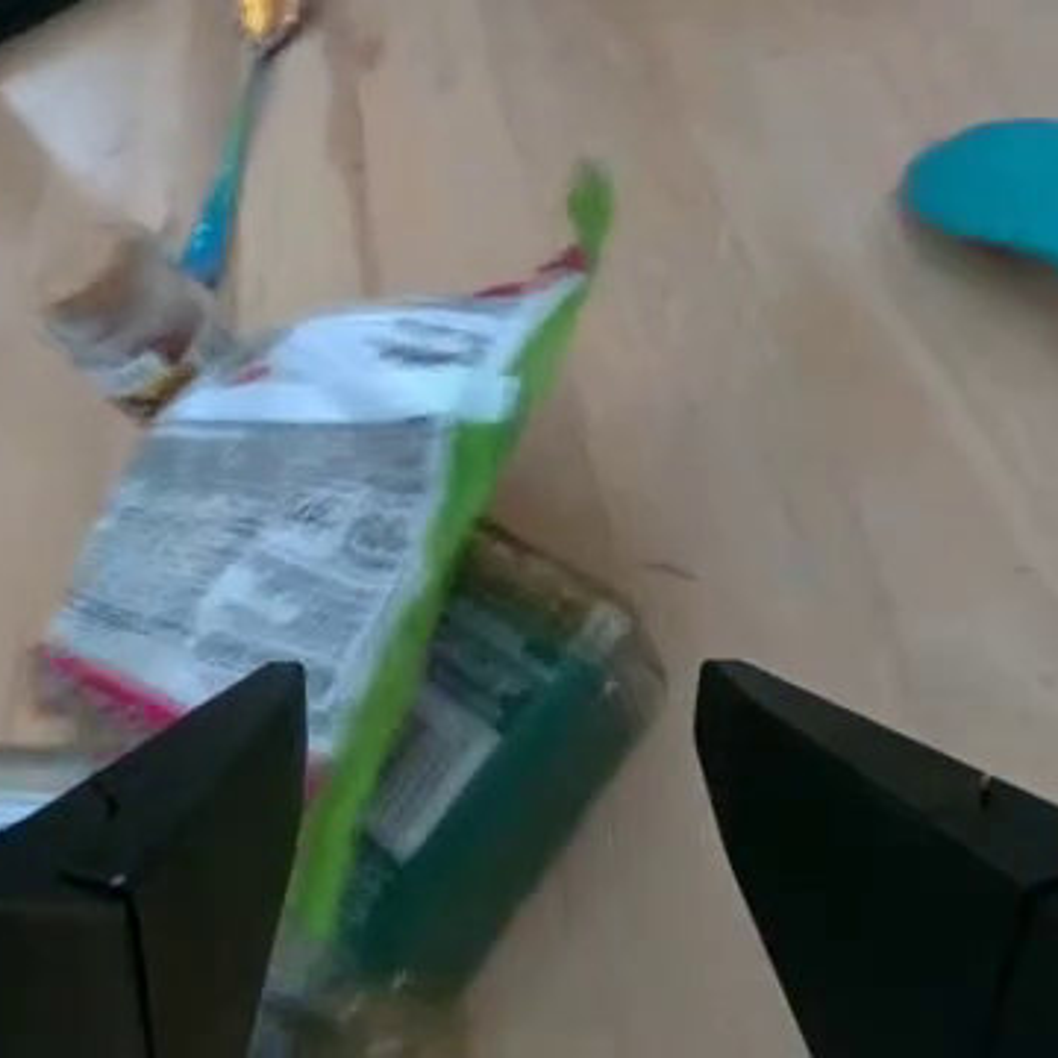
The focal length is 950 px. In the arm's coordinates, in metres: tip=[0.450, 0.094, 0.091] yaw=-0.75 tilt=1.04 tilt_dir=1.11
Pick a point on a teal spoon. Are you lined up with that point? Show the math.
Teal spoon: pixel (1021, 186)
Where the gripper would land, going straight down: (662, 876)
Error right in the image ≈ 0.097 m
Error up in the image ≈ 0.123 m
Image right, in the arm's axes = (cos(yaw), sin(yaw)) = (cos(-0.75), sin(-0.75)) = (0.732, -0.682)
Image up, in the arm's axes = (-sin(yaw), cos(yaw)) = (0.682, 0.732)
Move = error right × image right + error up × image up = 0.097 × (0.732, -0.682) + 0.123 × (0.682, 0.732) = (0.155, 0.024) m
Goal = tip + move = (0.450, 0.094) + (0.155, 0.024) = (0.605, 0.118) m
Length of the move = √(0.155² + 0.024²) = 0.157 m
Lined up (within 0.02 m)? 0.157 ≥ 0.02, so no
